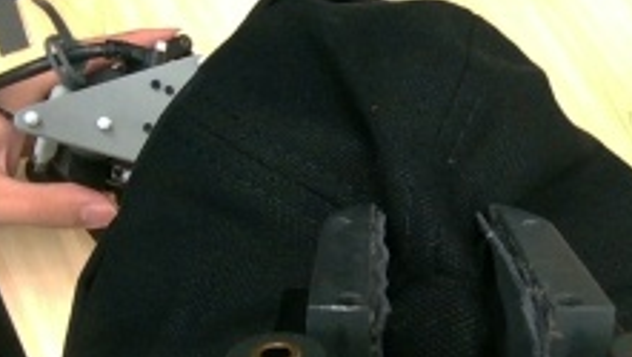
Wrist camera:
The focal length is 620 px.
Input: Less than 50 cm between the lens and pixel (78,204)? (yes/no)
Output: yes
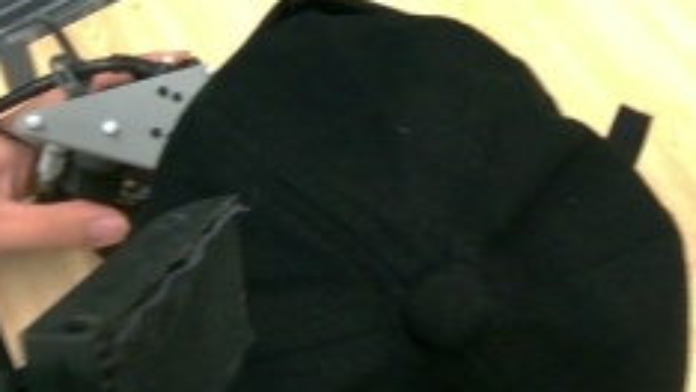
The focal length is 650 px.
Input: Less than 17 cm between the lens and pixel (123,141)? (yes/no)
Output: no
